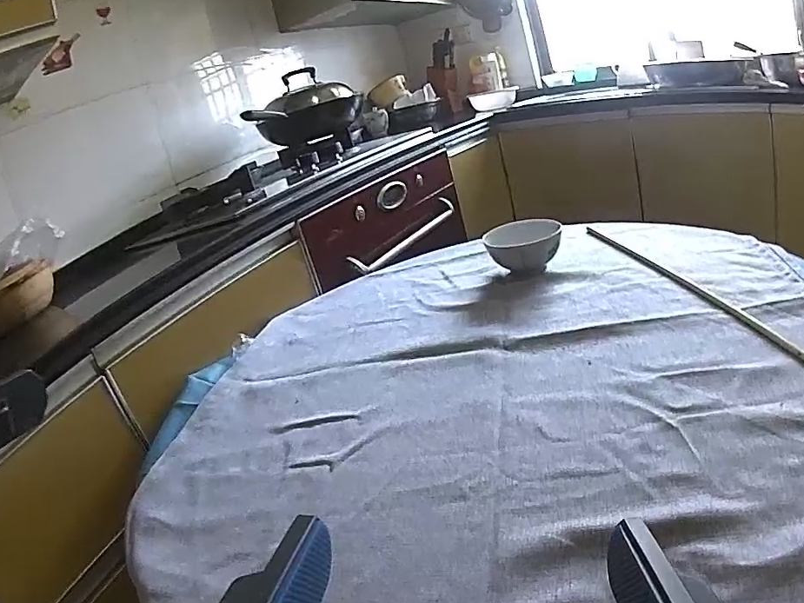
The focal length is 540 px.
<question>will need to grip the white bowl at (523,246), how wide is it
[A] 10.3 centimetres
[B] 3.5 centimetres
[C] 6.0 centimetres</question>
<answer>A</answer>
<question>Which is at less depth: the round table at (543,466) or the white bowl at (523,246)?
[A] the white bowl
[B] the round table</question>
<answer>B</answer>
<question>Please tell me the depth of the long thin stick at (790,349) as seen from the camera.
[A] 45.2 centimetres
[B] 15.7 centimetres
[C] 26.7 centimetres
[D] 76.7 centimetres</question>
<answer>A</answer>
